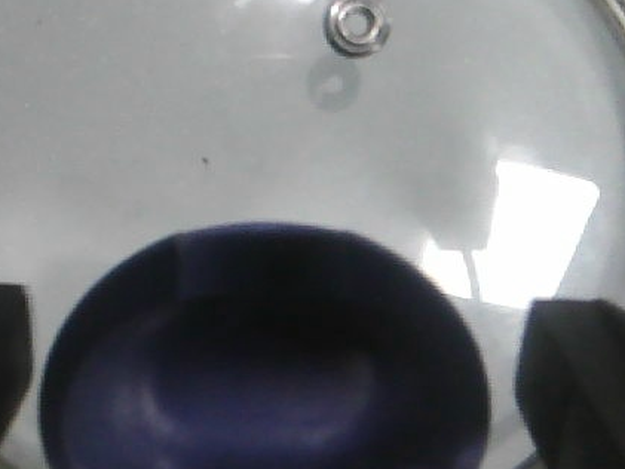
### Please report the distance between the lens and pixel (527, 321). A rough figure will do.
10 cm

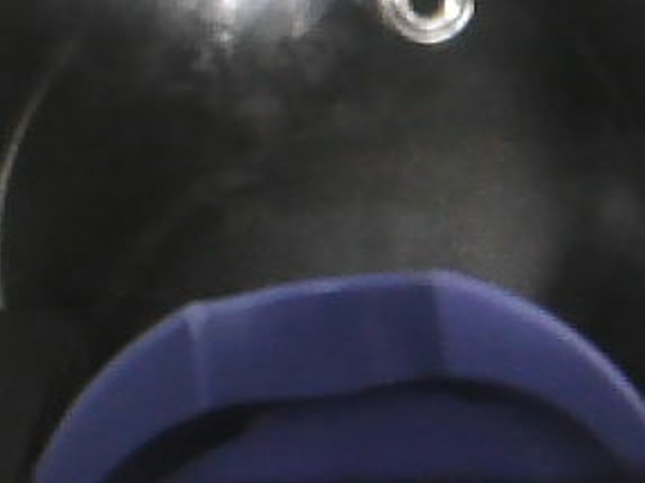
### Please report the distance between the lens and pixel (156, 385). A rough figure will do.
9 cm

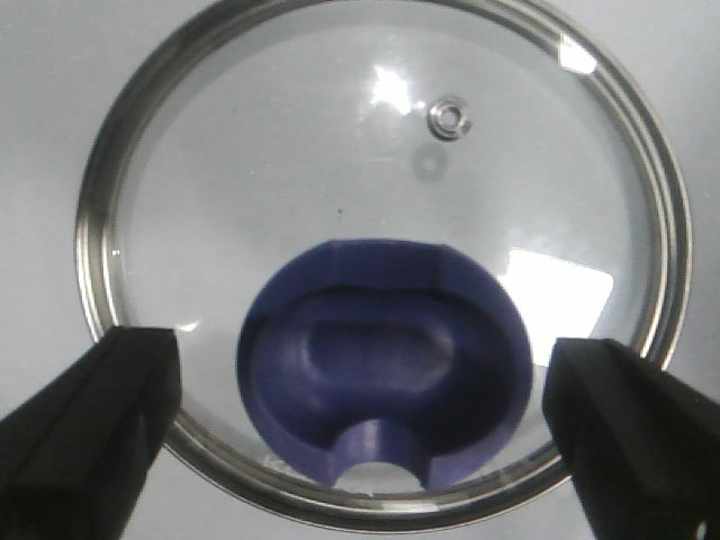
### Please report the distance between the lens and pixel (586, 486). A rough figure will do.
8 cm

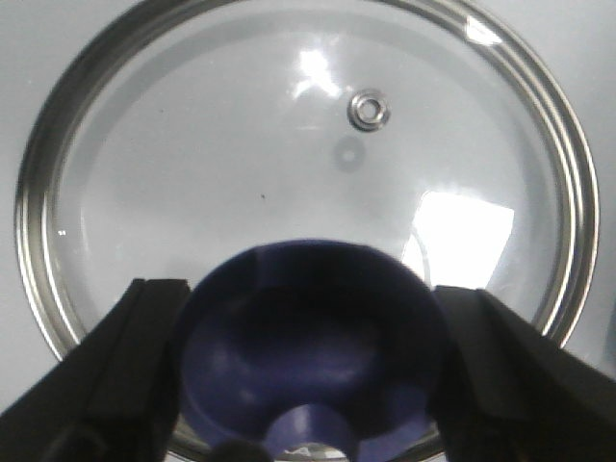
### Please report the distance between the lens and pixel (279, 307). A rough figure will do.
11 cm

